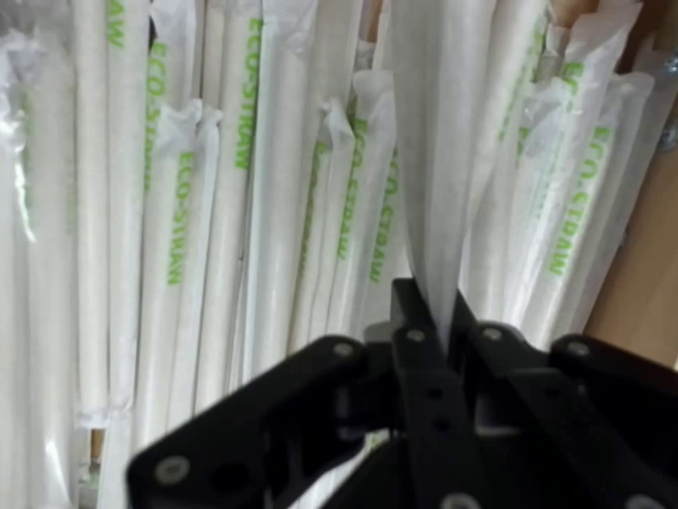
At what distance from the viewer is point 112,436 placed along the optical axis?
242 millimetres

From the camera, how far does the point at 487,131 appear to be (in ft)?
0.561

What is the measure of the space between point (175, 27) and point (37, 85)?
5.1 cm

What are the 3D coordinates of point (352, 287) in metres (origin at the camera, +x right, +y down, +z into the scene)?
(0.006, 0.014, 0.214)

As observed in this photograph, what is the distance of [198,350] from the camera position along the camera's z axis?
0.229m

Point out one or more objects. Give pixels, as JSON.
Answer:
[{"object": "white wrapped straw", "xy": [436, 141]}]

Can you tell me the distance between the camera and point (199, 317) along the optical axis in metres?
0.221

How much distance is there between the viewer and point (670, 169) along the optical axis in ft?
0.568

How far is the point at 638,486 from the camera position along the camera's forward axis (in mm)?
73

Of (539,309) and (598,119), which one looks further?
(539,309)

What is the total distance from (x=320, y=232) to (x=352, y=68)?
0.207ft

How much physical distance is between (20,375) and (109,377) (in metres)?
0.035

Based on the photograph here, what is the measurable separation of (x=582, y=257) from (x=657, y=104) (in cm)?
5.8

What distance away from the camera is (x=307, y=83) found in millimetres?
189

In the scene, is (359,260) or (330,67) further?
(359,260)

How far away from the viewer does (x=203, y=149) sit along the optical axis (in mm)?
196

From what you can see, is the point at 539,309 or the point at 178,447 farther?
the point at 539,309

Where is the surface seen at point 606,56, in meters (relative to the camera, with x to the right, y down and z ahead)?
(0.091, -0.067, 0.179)
